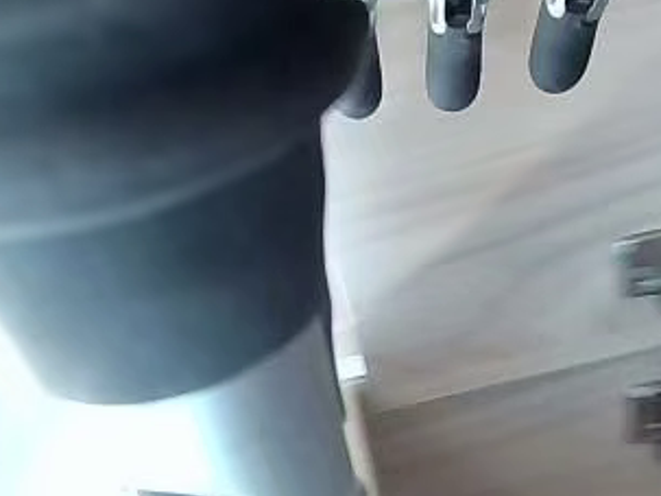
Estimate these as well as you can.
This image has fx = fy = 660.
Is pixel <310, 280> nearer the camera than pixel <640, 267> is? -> Yes.
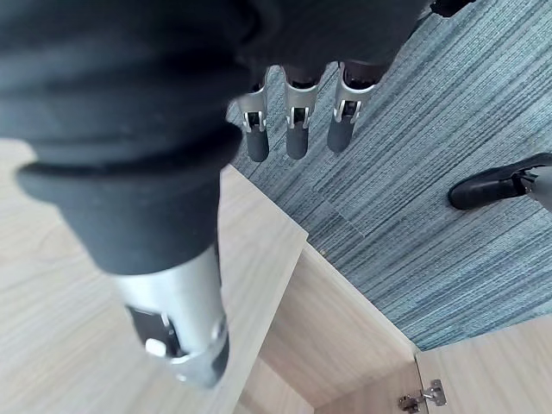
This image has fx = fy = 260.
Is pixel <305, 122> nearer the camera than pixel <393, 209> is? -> Yes.
